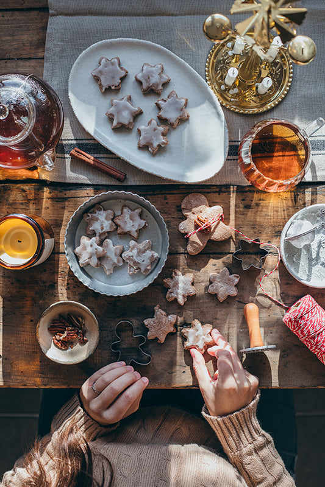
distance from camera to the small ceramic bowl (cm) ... 69.9
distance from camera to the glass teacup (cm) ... 68.1
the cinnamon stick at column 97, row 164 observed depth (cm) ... 72.3
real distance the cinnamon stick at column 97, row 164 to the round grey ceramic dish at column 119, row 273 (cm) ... 17.4
